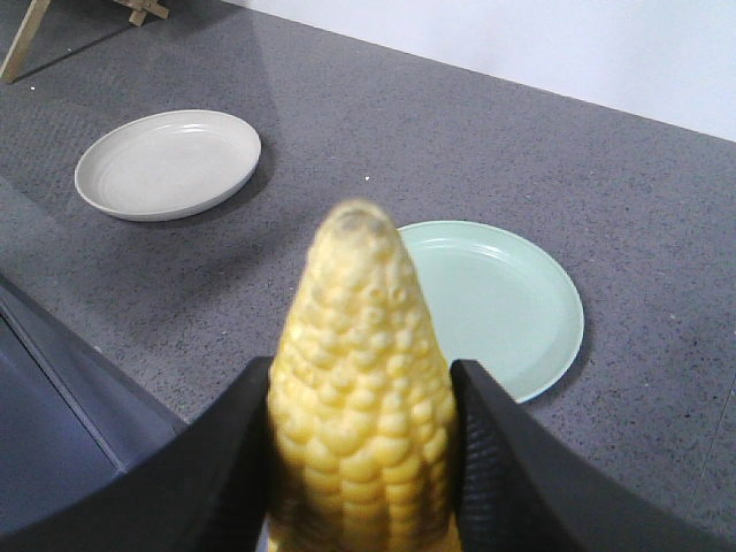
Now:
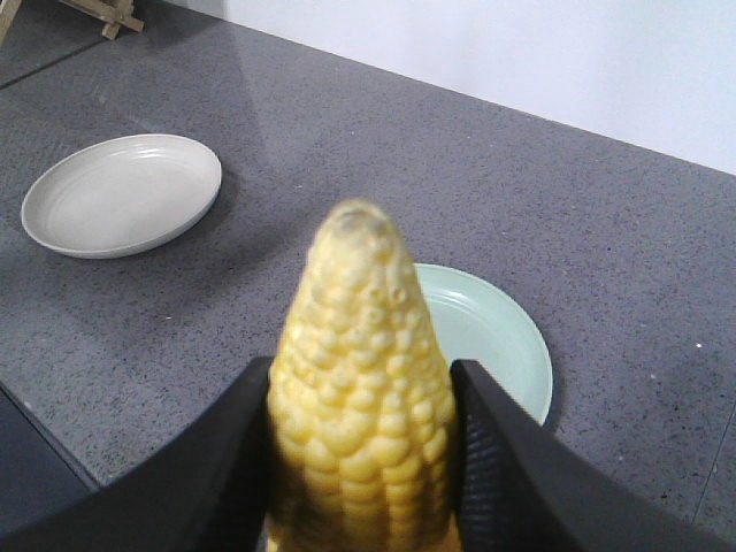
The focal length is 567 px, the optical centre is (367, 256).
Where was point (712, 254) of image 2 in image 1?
[722, 212]
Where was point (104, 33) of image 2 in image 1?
[131, 20]
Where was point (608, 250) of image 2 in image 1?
[626, 209]
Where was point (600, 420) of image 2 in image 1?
[627, 354]
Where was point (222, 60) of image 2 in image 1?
[247, 44]
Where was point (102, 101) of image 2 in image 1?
[136, 83]
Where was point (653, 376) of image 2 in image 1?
[673, 316]
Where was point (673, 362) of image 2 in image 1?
[690, 305]
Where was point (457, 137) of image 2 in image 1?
[478, 112]
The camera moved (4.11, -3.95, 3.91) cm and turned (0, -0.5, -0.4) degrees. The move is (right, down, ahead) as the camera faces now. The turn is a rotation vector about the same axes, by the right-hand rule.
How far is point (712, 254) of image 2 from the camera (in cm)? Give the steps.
Same point in image 1: (722, 212)
Lens distortion: small
Corrected for the turn = (722, 212) rotated by (0, 0.5, 0.4) degrees = (729, 214)
Disparity in y = 214 - 254 = -40 px
Pixels from centre = 214 - 256 = -42 px
Depth = (focal length * move down - pixels from centre * move ahead) / disparity = (567 * (-3.95) - (-42) * 3.91) / (-40) = (-2239.65 - (-164.22)) / (-40) = -2075.43 / (-40) = 51.9 cm
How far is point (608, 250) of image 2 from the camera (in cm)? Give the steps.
Same point in image 1: (626, 209)
Lens distortion: small
Corrected for the turn = (626, 209) rotated by (0, 0.5, 0.4) degrees = (632, 211)
Disparity in y = 211 - 250 = -39 px
Pixels from centre = 211 - 256 = -45 px
Depth = (focal length * move down - pixels from centre * move ahead) / disparity = (567 * (-3.95) - (-45) * 3.91) / (-39) = (-2239.65 - (-175.95)) / (-39) = -2063.7 / (-39) = 52.9 cm
